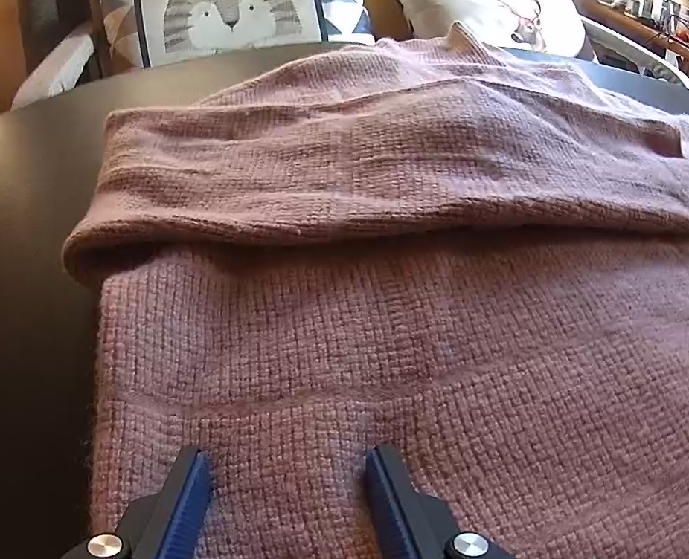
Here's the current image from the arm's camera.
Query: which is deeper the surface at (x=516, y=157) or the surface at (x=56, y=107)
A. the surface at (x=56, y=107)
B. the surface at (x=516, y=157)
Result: A. the surface at (x=56, y=107)
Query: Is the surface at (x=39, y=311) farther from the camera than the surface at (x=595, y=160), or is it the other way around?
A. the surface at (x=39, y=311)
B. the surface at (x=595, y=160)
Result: B. the surface at (x=595, y=160)
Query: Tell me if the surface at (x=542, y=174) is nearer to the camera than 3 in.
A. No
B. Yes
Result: A. No
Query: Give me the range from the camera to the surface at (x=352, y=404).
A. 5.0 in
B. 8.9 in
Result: A. 5.0 in
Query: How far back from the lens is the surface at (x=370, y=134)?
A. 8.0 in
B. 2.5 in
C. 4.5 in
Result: A. 8.0 in
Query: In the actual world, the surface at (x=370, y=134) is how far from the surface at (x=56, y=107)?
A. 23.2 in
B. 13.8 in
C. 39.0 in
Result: B. 13.8 in
